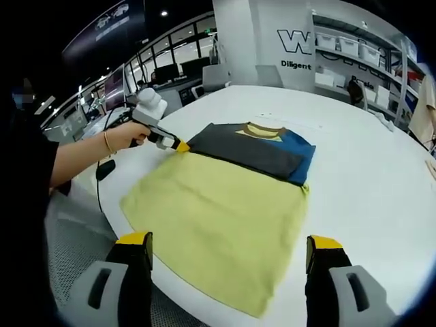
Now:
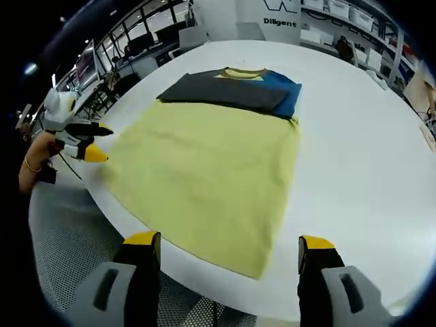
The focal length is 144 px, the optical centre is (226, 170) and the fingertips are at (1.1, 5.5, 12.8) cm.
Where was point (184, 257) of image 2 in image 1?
[198, 295]
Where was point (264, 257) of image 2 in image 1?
[266, 301]
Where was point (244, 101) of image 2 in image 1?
[263, 166]
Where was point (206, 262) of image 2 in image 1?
[216, 301]
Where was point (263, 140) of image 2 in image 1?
[276, 207]
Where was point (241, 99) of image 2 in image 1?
[260, 163]
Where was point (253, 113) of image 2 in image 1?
[270, 178]
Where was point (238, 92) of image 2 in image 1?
[258, 155]
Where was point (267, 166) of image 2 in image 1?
[276, 231]
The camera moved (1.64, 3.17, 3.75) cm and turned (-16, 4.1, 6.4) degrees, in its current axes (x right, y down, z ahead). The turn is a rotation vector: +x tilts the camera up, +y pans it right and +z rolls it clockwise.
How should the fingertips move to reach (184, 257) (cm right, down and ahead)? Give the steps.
Same point in image 1: (198, 295)
Lens distortion: too large to triangulate
Depth by eye: about 13.9 cm
Right of the camera: about -4.8 cm
Down from the camera: about 10.0 cm
Offset = (right, down, depth) - fingertips = (-4.8, 10.0, 13.9) - (1.1, 5.5, 12.8) = (-5.9, 4.5, 1.1) cm
Would closing now pinch that exact spot? no
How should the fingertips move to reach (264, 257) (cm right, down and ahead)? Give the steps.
Same point in image 1: (266, 301)
Lens distortion: too large to triangulate
Depth by eye: about 12.8 cm
Right of the camera: about 4.0 cm
Down from the camera: about 9.2 cm
Offset = (right, down, depth) - fingertips = (4.0, 9.2, 12.8) - (1.1, 5.5, 12.8) = (2.9, 3.7, 0.0) cm
Would closing now pinch that exact spot? no
